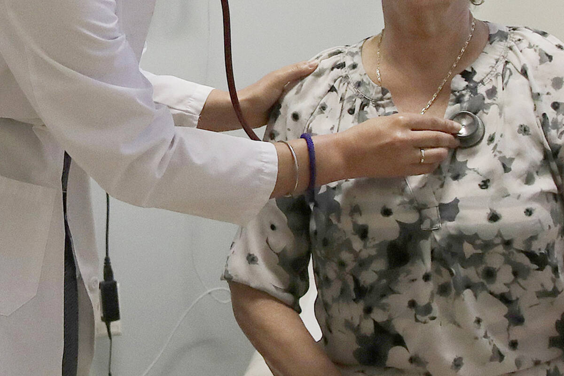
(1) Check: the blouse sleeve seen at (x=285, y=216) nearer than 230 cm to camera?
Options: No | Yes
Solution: Yes
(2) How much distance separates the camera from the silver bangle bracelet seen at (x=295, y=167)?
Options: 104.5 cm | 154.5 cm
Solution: 104.5 cm
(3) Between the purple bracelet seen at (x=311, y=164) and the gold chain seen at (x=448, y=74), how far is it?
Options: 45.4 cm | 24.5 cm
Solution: 24.5 cm
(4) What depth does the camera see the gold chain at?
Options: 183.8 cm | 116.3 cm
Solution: 116.3 cm
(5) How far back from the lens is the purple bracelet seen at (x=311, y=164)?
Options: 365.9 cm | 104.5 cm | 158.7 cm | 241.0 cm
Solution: 104.5 cm
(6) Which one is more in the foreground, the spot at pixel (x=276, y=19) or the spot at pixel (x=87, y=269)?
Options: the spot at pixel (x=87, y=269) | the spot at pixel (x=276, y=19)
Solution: the spot at pixel (x=87, y=269)
